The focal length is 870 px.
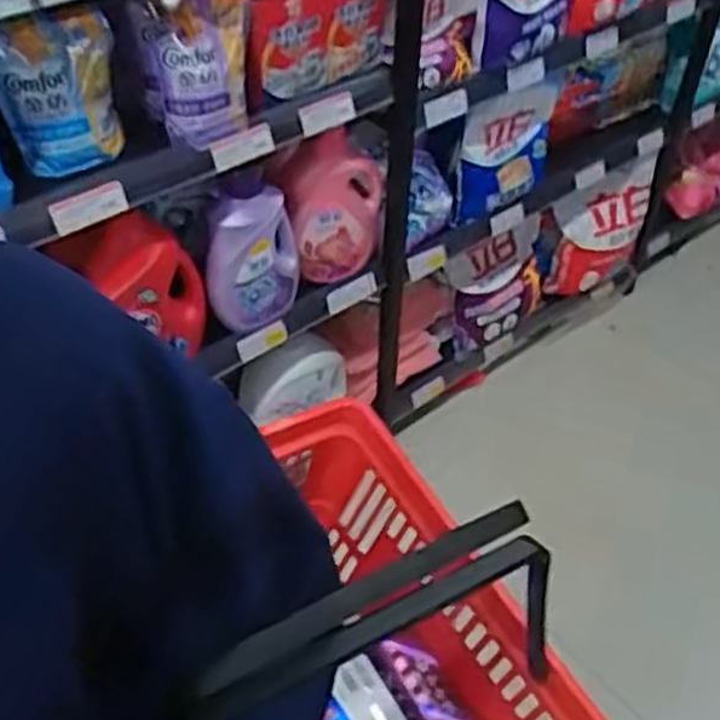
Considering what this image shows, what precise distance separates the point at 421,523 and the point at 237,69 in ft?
2.265

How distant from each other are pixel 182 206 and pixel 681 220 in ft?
4.755

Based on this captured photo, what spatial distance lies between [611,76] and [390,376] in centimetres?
81.3

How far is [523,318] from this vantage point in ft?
6.367

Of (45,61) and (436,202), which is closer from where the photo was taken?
(45,61)

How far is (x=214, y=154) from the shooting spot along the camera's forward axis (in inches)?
45.63

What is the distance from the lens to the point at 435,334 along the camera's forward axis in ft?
6.485

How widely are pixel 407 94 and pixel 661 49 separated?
74.4 cm

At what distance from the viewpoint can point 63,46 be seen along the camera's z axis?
1.017 m

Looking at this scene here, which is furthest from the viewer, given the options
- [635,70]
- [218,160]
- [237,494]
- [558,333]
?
[558,333]

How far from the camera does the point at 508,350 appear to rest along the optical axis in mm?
2008

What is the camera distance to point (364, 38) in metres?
1.239

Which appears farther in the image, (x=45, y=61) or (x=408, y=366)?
(x=408, y=366)

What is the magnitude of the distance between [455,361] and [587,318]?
1.364 ft

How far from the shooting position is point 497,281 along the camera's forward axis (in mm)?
1908

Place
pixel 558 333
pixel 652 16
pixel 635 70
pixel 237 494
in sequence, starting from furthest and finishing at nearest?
1. pixel 558 333
2. pixel 635 70
3. pixel 652 16
4. pixel 237 494

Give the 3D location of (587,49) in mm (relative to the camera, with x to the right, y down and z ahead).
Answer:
(407, -556, 1540)

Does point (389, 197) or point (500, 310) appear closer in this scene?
point (389, 197)

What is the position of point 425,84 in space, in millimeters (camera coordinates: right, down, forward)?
(104, -441, 1381)

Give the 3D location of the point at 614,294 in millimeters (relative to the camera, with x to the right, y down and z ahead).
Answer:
(643, -166, 2194)

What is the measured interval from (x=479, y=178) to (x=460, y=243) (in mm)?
129

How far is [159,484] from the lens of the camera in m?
0.318

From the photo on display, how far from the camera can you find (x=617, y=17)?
157.1cm
